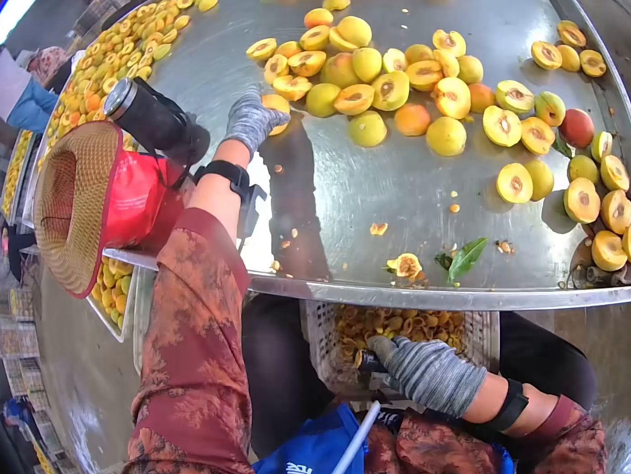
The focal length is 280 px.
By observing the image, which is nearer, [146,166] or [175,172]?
[146,166]

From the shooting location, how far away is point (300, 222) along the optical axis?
1.277 ft

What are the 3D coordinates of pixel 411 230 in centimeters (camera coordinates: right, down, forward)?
(12.5, -0.9, 34.7)

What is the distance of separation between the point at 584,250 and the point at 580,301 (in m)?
0.10

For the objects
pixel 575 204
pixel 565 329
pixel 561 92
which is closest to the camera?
pixel 575 204

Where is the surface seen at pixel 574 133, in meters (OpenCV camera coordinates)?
(0.396, -0.164, 0.264)

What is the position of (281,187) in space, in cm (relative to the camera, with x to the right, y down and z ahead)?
(-5.1, -7.2, 40.4)

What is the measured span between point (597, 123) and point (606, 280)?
0.28 m

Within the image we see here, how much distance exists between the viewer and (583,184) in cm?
24.3

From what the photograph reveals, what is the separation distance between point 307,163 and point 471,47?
1.217 ft

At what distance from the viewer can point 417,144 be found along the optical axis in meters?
0.36

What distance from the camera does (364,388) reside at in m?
0.45

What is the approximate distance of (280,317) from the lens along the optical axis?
0.41 m

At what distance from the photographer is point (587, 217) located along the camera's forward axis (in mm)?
238

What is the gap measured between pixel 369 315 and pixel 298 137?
0.43 meters

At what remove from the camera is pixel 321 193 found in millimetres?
386

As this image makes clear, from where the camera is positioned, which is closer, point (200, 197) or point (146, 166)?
point (200, 197)

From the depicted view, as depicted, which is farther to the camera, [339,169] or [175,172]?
[175,172]

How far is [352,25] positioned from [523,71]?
1.036 ft

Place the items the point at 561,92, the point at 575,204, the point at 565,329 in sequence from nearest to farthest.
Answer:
the point at 575,204
the point at 561,92
the point at 565,329

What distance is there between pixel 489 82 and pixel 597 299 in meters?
0.37

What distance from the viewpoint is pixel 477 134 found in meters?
0.34

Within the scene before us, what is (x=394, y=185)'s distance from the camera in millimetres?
364
